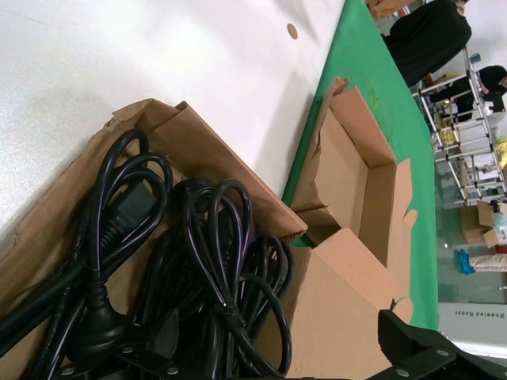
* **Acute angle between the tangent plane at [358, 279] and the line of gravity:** 67°
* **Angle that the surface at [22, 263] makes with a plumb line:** 30°
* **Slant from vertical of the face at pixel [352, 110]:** 5°
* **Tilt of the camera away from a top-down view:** 48°
